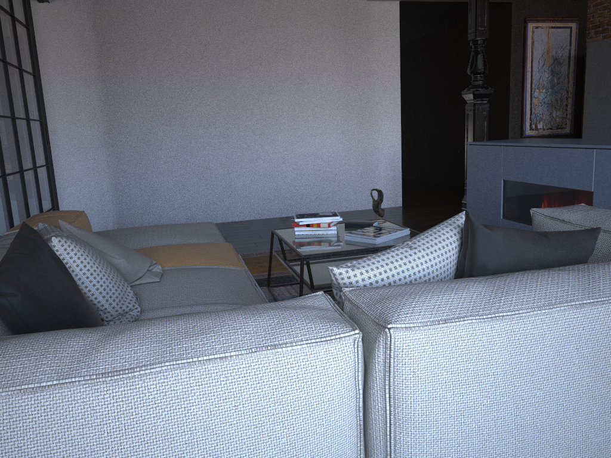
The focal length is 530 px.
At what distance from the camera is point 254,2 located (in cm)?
576

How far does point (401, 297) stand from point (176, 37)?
5.28 meters

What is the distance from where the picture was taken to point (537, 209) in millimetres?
2179

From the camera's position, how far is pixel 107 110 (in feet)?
18.3

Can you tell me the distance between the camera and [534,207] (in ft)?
12.0

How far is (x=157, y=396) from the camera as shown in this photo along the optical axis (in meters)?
0.90

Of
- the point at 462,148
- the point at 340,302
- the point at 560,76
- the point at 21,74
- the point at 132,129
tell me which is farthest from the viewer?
the point at 462,148

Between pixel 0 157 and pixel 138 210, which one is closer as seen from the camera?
pixel 0 157

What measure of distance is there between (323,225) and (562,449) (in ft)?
6.78

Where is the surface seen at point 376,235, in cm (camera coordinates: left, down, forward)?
(-38, 2, 281)

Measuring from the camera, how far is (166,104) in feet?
18.8

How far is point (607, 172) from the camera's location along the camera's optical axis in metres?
3.00

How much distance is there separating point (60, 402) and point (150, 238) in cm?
253

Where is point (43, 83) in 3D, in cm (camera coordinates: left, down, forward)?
(266, -152, 538)

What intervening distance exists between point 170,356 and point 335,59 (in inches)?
223

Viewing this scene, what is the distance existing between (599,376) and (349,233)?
6.11 ft

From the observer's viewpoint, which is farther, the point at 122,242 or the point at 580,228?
the point at 122,242

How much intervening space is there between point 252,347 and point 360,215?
17.1 feet

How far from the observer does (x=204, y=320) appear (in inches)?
40.5

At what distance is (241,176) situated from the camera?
606 centimetres

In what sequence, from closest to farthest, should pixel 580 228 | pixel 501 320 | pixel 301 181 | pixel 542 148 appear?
pixel 501 320, pixel 580 228, pixel 542 148, pixel 301 181

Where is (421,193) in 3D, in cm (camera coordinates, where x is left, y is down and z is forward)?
(-169, -57, 772)
